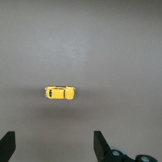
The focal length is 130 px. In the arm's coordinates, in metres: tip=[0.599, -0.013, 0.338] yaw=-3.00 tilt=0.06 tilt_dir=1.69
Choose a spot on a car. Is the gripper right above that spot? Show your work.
Car: pixel (59, 92)
Where the gripper would land: (60, 88)
Offset right in the image: about -0.002 m
Offset up in the image: about -0.012 m
Image right, in the arm's axes = (cos(yaw), sin(yaw)) = (cos(-3.00), sin(-3.00)) = (-0.990, -0.141)
Image up, in the arm's axes = (-sin(yaw), cos(yaw)) = (0.141, -0.990)
Move = offset right * image right + offset up * image up = -0.002 * (-0.990, -0.141) + (-0.012) * (0.141, -0.990) = (0.000, 0.012) m
Goal = tip + move = (0.599, -0.013) + (0.000, 0.012) = (0.599, -0.001) m
Distance to move = sqrt(0.000^2 + 0.012^2) = 0.012 m
Lined up (within 0.02 m)? 0.012 < 0.02, so yes
